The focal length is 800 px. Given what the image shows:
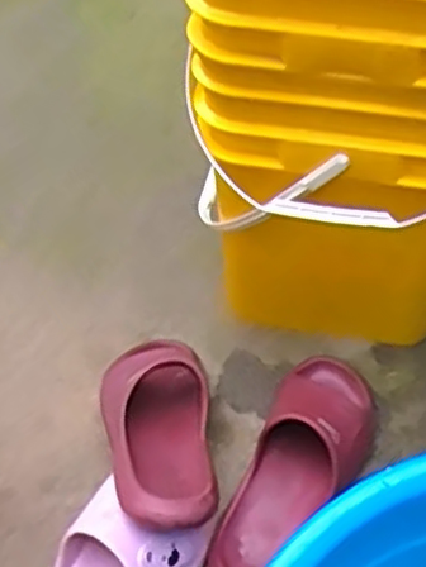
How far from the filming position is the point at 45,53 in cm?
123.9

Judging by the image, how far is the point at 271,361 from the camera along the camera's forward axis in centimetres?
87.1

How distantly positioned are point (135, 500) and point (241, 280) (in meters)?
0.27

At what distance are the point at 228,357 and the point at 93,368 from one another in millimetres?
144

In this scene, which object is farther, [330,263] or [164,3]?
[164,3]

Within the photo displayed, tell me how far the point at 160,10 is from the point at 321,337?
0.65 m

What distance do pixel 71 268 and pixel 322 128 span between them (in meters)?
0.43

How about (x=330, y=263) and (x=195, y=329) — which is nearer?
(x=330, y=263)

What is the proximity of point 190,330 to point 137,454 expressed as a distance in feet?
0.68

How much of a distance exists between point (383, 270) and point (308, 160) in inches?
6.64

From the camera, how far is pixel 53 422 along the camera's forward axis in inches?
32.85

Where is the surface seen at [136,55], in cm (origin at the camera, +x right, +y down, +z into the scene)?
(-11.9, -35.4, 122.6)

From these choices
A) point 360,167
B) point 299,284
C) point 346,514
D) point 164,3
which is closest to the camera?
point 346,514

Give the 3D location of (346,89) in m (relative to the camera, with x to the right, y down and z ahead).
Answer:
(0.106, -0.155, 0.621)

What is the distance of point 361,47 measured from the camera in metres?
0.59

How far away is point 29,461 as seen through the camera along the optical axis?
2.648ft

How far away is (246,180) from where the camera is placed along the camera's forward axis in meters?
0.71

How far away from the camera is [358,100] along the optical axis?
2.048 ft

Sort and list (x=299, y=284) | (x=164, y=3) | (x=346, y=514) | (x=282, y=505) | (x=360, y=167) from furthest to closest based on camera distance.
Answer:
(x=164, y=3)
(x=299, y=284)
(x=282, y=505)
(x=360, y=167)
(x=346, y=514)

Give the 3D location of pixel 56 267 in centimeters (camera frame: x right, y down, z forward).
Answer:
(-18.8, -2.0, 98.7)

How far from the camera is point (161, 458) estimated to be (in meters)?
0.74

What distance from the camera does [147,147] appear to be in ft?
3.58
